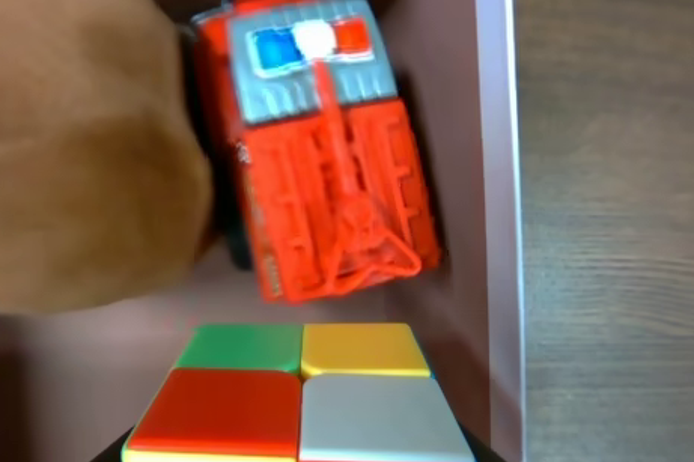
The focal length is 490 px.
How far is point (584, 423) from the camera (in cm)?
21.7
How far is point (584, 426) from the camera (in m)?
0.217
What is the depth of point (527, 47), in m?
0.208
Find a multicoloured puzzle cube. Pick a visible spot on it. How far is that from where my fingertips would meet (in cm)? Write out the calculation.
Where the fingertips would meet: at (299, 439), depth ≈ 9.5 cm
Multicoloured puzzle cube: at (297, 440), depth ≈ 6.9 cm
Forward = object depth - fingertip depth = 6.9 - 9.5 = -2.6 cm
Right of the fingertips ≈ 0.0 cm
Down from the fingertips ≈ -0.9 cm
Total distance = √(forward² + right² + down²) = √((-2.6)² + 0.0² + (-0.9)²) = 2.8 cm
